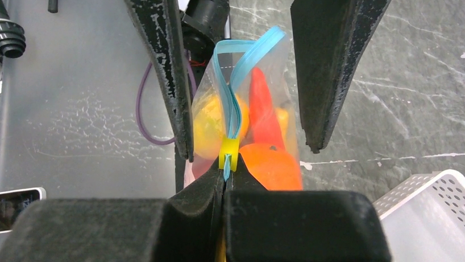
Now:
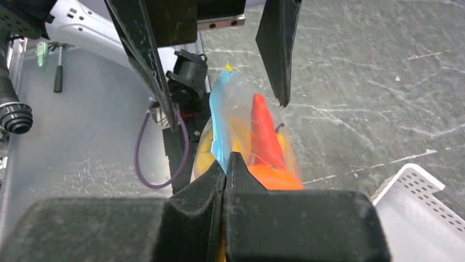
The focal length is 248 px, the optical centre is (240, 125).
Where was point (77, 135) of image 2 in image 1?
[75, 68]
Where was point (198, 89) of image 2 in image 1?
[214, 38]
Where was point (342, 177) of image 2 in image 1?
[363, 163]
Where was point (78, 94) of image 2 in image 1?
[77, 18]
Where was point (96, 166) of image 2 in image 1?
[95, 107]
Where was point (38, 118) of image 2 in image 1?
[32, 41]
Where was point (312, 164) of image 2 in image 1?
[333, 143]
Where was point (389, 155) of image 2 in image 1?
[424, 148]
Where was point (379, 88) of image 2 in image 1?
[436, 64]
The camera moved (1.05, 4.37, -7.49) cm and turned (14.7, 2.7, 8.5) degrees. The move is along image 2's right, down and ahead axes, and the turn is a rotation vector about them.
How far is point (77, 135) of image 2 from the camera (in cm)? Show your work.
Same point in image 1: (75, 68)
Lens distortion: small
Corrected for the turn = (75, 68) rotated by (-14.7, -2.7, -8.5) degrees = (58, 158)
Shift in y = 158 - 135 = 23 px
Pixels from centre = 158 - 125 = 33 px
Depth = (focal length × move down - pixels from centre × move ahead) / shift = (248 × 4.37 - 33 × (-7.49)) / 23 = (1083.76 - (-247.17)) / 23 = 1330.93 / 23 = 57.9 cm
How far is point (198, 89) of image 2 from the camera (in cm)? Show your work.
Same point in image 1: (214, 38)
Lens distortion: small
Corrected for the turn = (214, 38) rotated by (-14.7, -2.7, -8.5) degrees = (196, 110)
Shift in y = 110 - 89 = 21 px
Pixels from centre = 110 - 125 = -15 px
Depth = (focal length × move down - pixels from centre × move ahead) / shift = (248 × 4.37 - (-15) × (-7.49)) / 21 = (1083.76 - 112.35) / 21 = 971.41 / 21 = 46.3 cm
